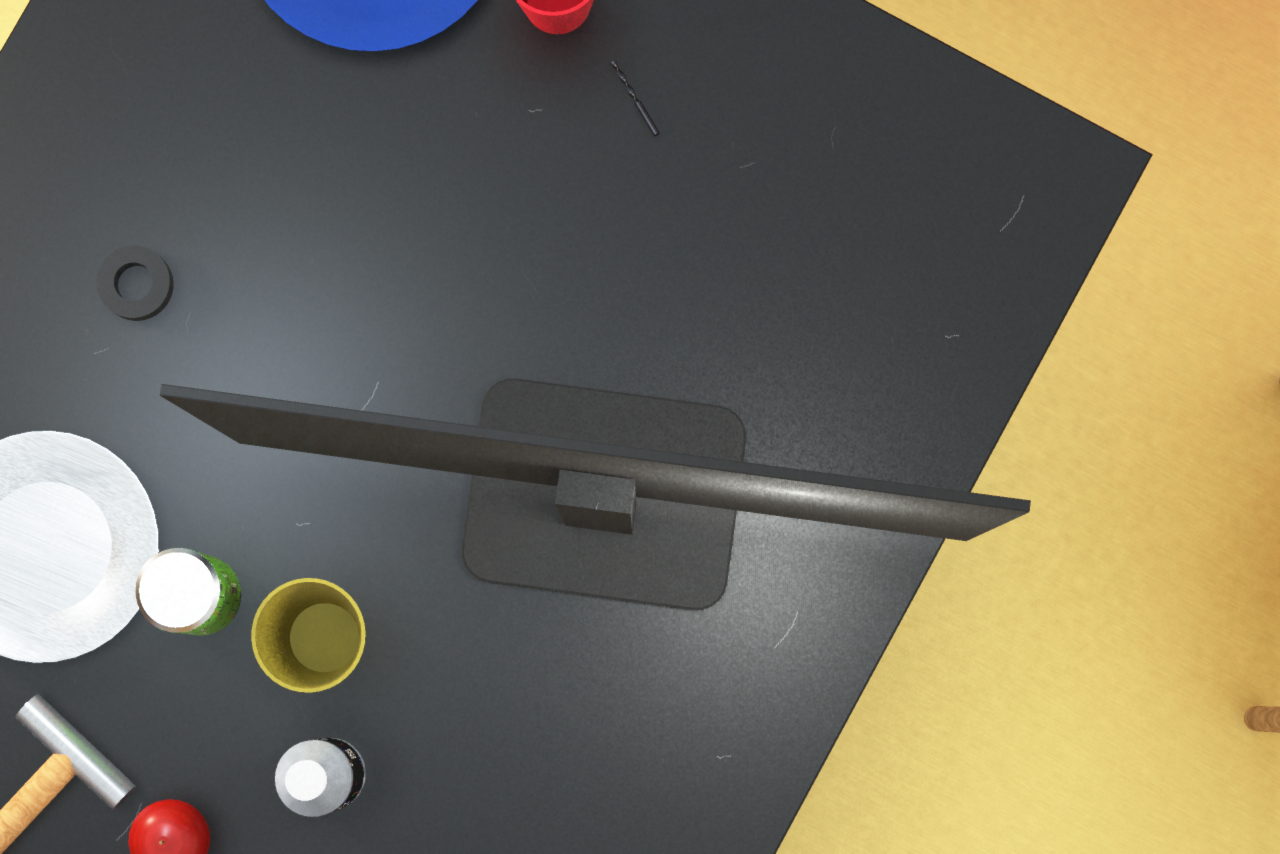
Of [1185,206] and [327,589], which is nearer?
[327,589]

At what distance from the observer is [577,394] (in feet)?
7.409

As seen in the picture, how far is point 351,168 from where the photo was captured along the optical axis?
7.503 feet

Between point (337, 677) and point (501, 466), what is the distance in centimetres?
24.2

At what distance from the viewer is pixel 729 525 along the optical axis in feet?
7.374

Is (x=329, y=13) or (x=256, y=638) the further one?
(x=329, y=13)

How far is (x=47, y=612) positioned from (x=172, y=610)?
171 millimetres

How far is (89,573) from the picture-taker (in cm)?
225.1

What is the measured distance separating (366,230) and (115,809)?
0.519 meters

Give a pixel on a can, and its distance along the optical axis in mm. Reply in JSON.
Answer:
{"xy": [187, 592], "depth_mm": 2132}

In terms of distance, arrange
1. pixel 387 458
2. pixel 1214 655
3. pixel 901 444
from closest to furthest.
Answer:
pixel 387 458 < pixel 901 444 < pixel 1214 655

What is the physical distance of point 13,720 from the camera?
2244 millimetres

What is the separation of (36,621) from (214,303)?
29.9 centimetres

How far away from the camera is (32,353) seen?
2.273 m

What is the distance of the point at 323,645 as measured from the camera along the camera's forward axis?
88.39 inches

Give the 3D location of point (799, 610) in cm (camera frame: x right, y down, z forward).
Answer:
(13.1, 15.1, 225.1)

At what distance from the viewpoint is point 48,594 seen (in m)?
2.250

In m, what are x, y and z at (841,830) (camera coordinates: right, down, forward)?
(0.223, 0.447, 3.033)
